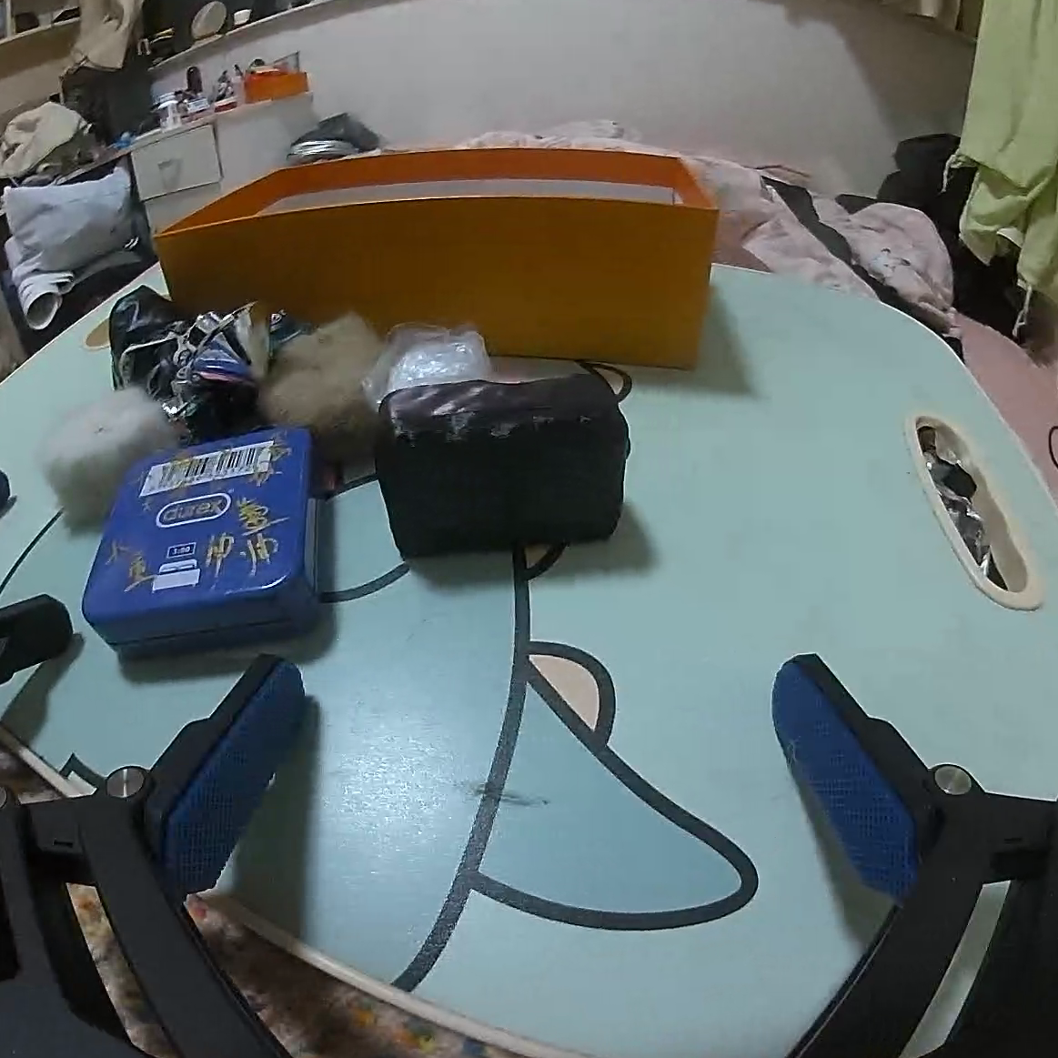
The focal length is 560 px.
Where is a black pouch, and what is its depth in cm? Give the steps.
Pixel: (480, 464)
Endpoints: (377, 474), (627, 454)
Span in the image = sqrt((627 - 377)^2 + (474 - 454)^2) = 251 px
Physical span: about 5.7 cm
Distance = focal length * physical span / span in the image = 560 * 5.7 / 251 = 12.7 cm
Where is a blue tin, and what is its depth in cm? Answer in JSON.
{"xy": [207, 550], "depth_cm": 11.5}
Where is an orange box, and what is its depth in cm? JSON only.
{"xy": [571, 255], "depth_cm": 18.3}
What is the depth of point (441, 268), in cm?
19.4
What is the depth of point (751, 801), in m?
0.095
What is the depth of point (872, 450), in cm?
17.5
